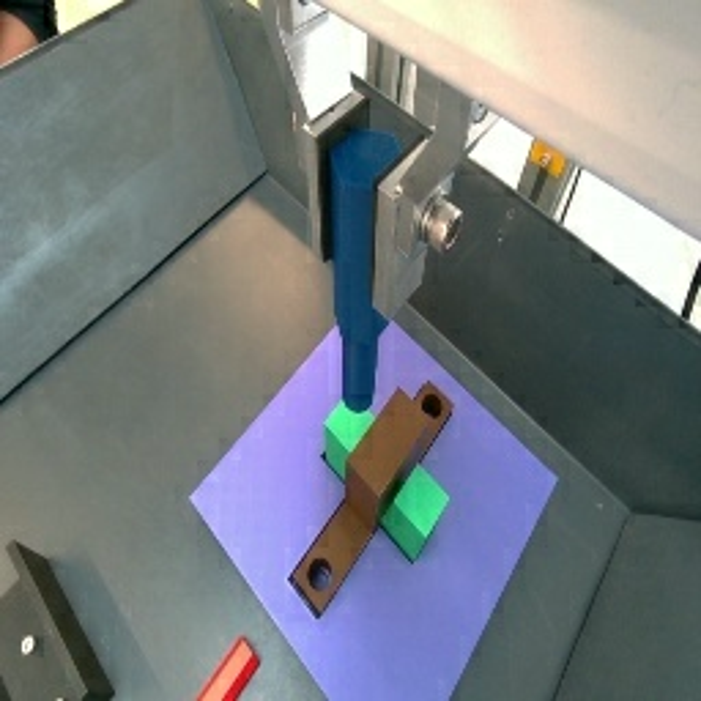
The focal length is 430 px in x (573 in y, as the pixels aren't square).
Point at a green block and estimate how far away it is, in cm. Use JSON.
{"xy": [414, 510], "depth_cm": 30.9}
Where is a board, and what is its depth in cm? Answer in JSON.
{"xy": [288, 496], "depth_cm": 36.8}
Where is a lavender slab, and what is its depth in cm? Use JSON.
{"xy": [275, 480], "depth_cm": 37.3}
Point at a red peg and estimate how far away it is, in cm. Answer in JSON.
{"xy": [228, 672], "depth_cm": 34.3}
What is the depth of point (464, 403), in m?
0.406
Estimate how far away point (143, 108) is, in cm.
52.0
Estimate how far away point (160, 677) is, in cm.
35.8
